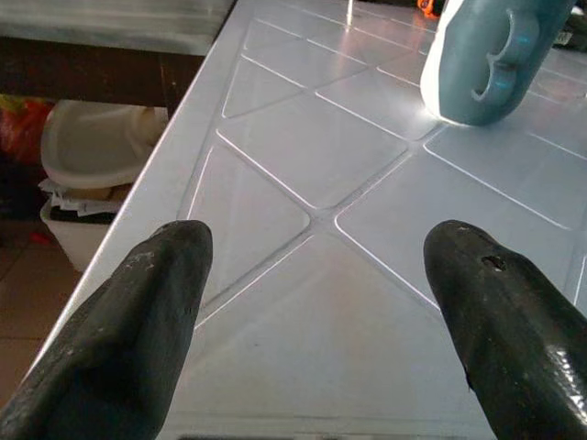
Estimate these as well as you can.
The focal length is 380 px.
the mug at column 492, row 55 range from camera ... 23 cm
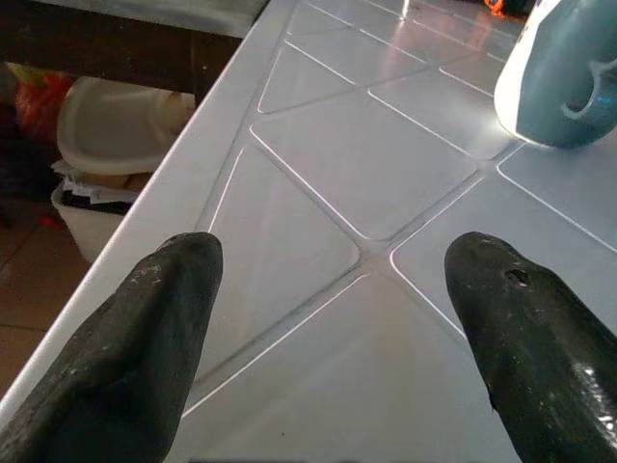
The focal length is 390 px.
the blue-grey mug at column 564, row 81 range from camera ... 21 cm
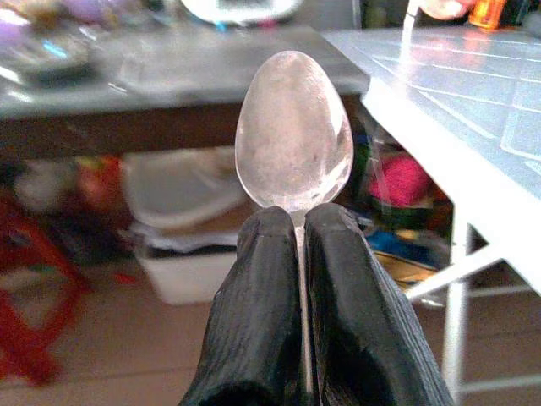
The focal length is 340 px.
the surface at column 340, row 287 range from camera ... 6 cm
